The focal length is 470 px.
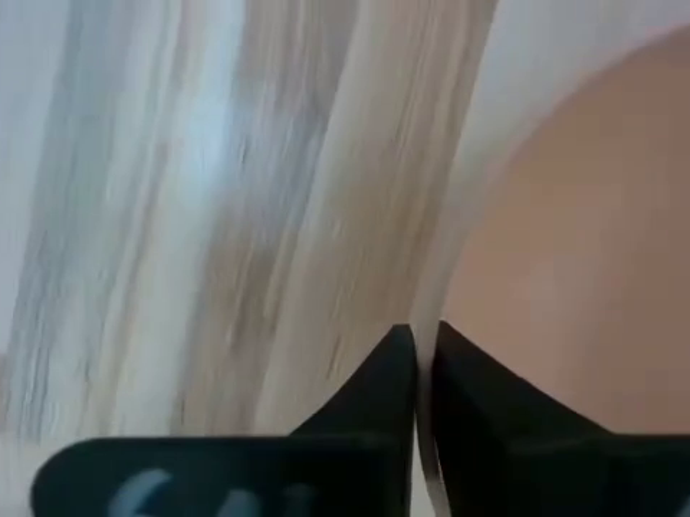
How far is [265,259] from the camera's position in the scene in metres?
0.161

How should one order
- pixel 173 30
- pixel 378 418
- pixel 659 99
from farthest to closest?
pixel 173 30, pixel 659 99, pixel 378 418

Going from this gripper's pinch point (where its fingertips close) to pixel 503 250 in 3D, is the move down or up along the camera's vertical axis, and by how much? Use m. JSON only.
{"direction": "up", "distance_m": 0.022}

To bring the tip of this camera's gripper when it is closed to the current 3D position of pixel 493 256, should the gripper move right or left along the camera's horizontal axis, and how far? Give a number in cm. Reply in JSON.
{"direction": "right", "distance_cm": 2.1}

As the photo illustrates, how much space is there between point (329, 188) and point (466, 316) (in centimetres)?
6.6

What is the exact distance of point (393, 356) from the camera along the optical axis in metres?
0.085

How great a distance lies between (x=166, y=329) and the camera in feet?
0.540

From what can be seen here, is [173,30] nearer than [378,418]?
No

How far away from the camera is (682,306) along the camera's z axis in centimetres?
12.6

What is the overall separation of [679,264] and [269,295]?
0.126 meters

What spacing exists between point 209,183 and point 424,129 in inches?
2.92

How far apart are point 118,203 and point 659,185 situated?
6.47 inches

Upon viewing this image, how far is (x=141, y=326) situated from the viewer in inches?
6.48

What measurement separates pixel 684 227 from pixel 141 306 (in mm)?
171

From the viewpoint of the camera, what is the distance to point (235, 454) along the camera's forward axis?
0.116 ft

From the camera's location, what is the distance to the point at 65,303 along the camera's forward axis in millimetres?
164

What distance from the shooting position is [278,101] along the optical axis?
15.5cm

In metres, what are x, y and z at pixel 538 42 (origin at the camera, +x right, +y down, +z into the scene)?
(0.064, -0.072, 0.151)

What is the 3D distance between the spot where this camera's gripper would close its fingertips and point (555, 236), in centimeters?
4.9

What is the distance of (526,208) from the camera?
117mm

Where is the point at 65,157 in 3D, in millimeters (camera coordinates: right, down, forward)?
(-91, -33, 158)

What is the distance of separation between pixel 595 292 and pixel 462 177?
5.7 centimetres

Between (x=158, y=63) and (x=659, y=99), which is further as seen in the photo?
(x=158, y=63)

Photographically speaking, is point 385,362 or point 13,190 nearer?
point 385,362

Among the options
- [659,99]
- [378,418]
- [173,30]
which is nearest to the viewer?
[378,418]

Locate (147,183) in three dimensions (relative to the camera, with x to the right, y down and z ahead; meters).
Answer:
(-0.065, -0.025, 0.159)

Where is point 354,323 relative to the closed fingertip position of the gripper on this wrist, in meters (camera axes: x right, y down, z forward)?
(-0.014, 0.003, 0.055)
